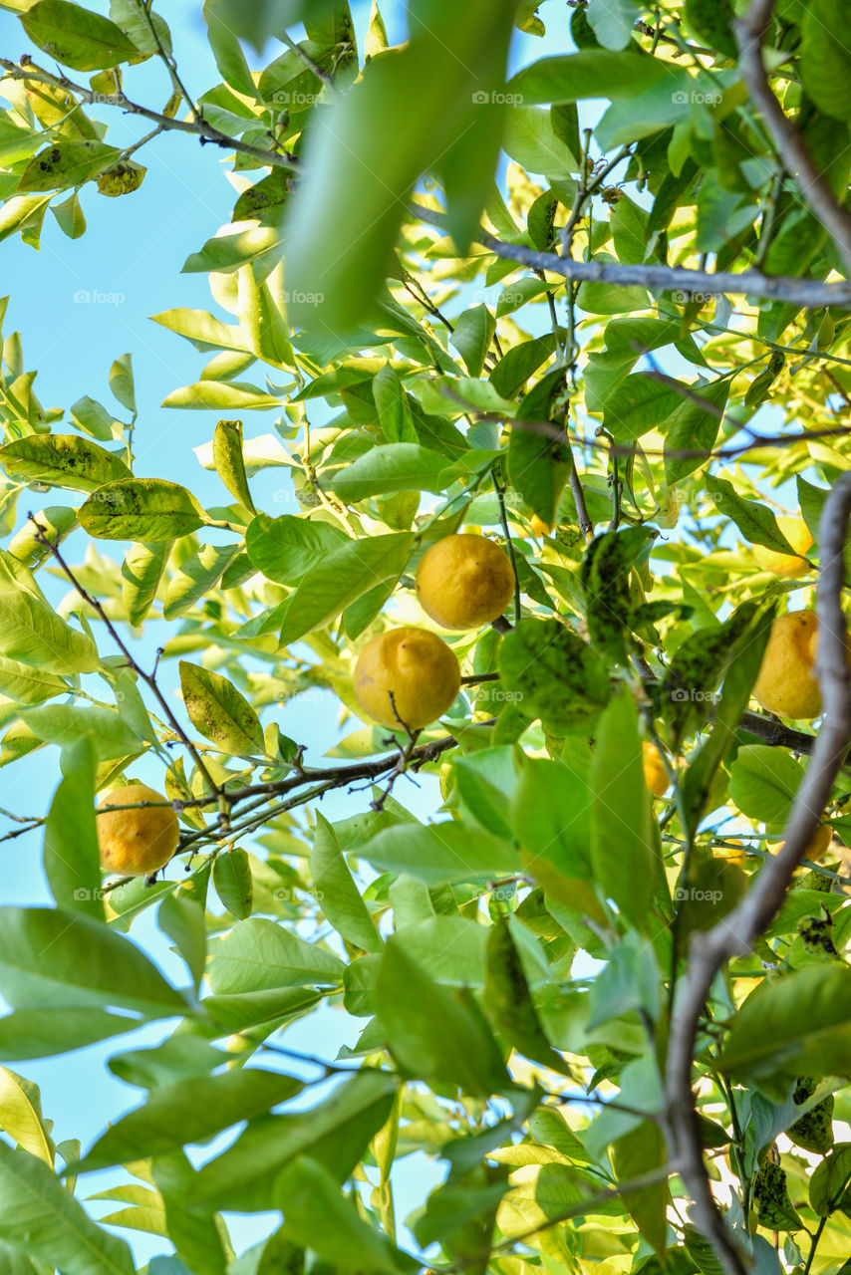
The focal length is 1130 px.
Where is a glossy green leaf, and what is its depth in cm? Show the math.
Pixel: (189, 1114)
Edges: (74, 1166), (291, 1078)
Size in pixels = √((291 − 74)² + (1166 − 1078)²) = 234 px
Actual size ≈ 9.2 cm
Distance from the camera = focal length × actual size / size in pixels = 1130 × 9.2 / 234 = 44.4 cm
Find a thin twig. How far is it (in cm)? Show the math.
Pixel: (127, 651)
Edges: (30, 514), (221, 795)
Size in pixels = √((221 − 30)² + (795 − 514)²) = 340 px
Actual size ≈ 23.1 cm
Distance from the camera = focal length × actual size / size in pixels = 1130 × 23.1 / 340 = 76.8 cm
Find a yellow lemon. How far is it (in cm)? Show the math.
Pixel: (790, 667)
Edges: (786, 715), (795, 611)
Size in pixels = √((795 − 786)² + (715 − 611)²) = 104 px
Actual size ≈ 7.3 cm
Distance from the camera = focal length × actual size / size in pixels = 1130 × 7.3 / 104 = 79.3 cm
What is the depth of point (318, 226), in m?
0.28
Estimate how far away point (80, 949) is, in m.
0.45
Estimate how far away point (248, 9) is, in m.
0.29
